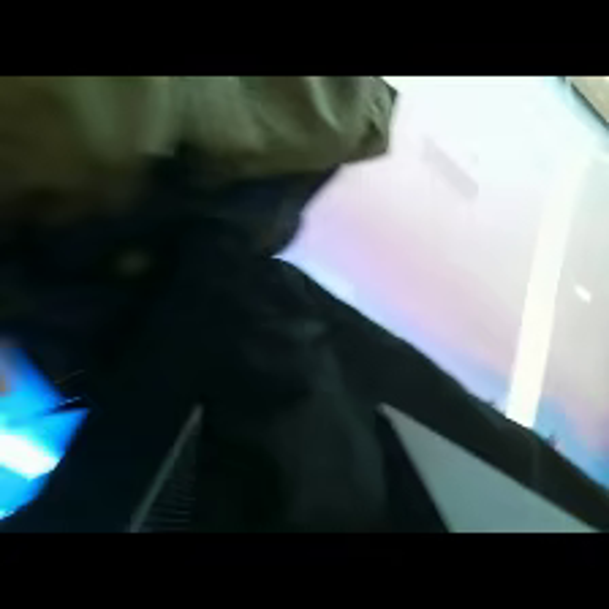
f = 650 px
<question>Is it the spot at pixel (599, 330) or the spot at pixel (335, 281) that's closer to the camera?</question>
<answer>The spot at pixel (335, 281)</answer>
<question>need distance the spot at pixel (599, 330) to the spot at pixel (392, 169)
(in m) No need to be exact.</question>
<answer>0.27 metres</answer>
<question>How far does the spot at pixel (526, 373) lie from the point of view of this shot, in m? No need to be exact.</question>
<answer>0.57 metres</answer>
<question>Guess how far the spot at pixel (392, 169) is from the lens. (in m) No need to be exact.</question>
<answer>0.55 metres</answer>
